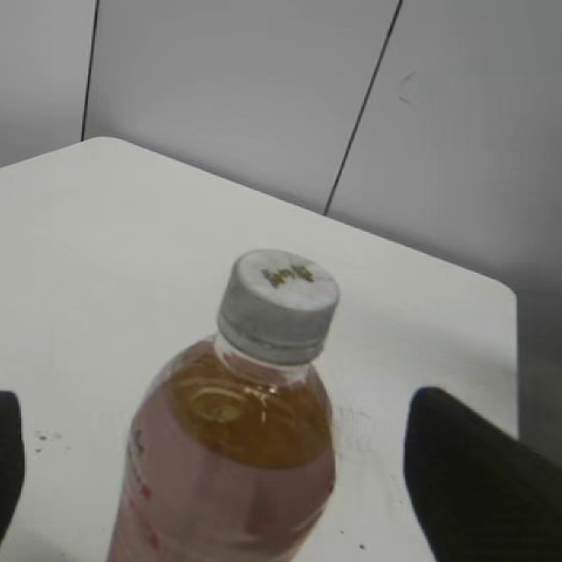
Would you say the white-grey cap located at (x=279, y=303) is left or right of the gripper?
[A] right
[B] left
[A]

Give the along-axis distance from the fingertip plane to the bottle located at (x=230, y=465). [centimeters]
2.2 cm

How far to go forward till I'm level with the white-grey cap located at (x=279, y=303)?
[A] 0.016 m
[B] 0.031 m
[B]

